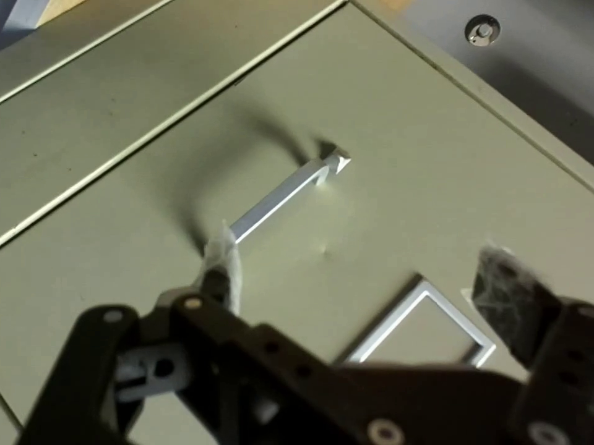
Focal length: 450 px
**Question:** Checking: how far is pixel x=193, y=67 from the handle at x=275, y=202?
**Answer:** A straight line from pixel x=193, y=67 to the handle at x=275, y=202 would be 12.3 cm long.

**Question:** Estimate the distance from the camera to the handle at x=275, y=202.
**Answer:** The scene depth at the handle at x=275, y=202 is 28.1 cm.

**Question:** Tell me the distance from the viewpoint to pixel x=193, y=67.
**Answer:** Pixel x=193, y=67 is at a depth of 32.1 cm.

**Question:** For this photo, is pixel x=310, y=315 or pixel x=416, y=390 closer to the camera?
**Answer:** Looking at pixel x=310, y=315 and pixel x=416, y=390, what sits nearer the lens is pixel x=416, y=390.

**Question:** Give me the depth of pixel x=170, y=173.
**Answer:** By my estimate, pixel x=170, y=173 is 29.1 cm from the camera.

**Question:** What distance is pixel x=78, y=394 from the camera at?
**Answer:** From the viewpoint of this photo, pixel x=78, y=394 is 8.0 cm away.

